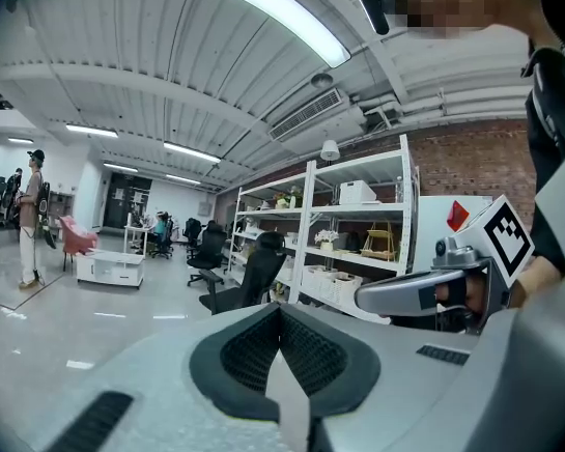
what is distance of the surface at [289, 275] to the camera 1763 mm
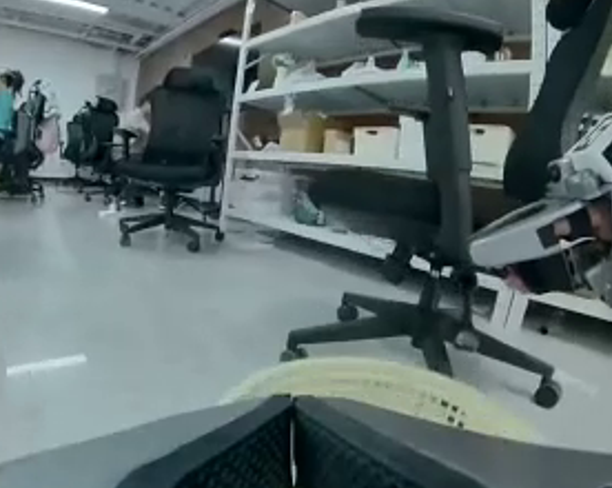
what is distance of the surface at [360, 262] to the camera 2063 mm
